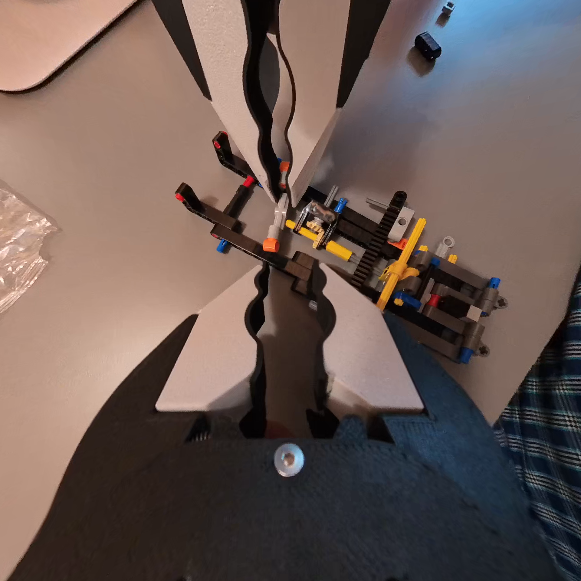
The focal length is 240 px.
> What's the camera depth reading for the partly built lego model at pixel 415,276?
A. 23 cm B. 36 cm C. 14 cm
C
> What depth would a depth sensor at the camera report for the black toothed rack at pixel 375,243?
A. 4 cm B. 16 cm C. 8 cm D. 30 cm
B
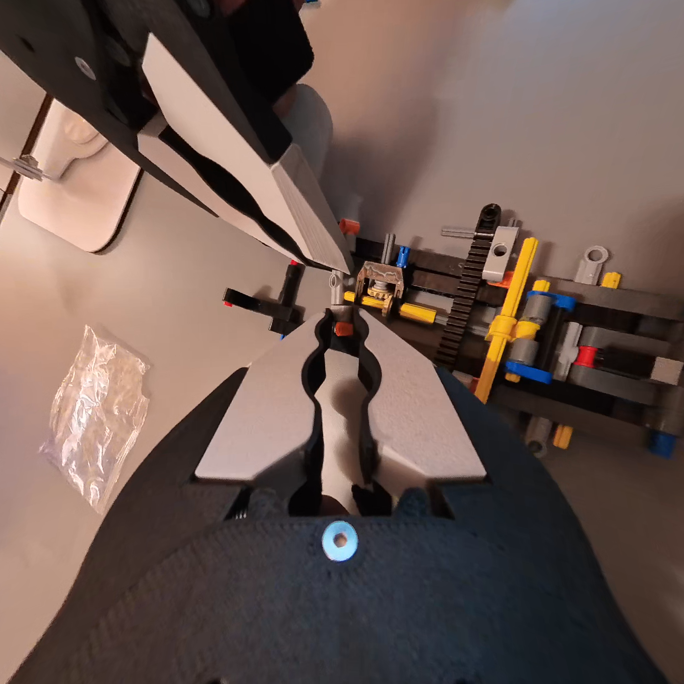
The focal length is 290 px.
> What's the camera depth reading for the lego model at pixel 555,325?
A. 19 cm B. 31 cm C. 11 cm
C
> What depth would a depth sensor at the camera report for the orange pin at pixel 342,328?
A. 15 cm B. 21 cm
A
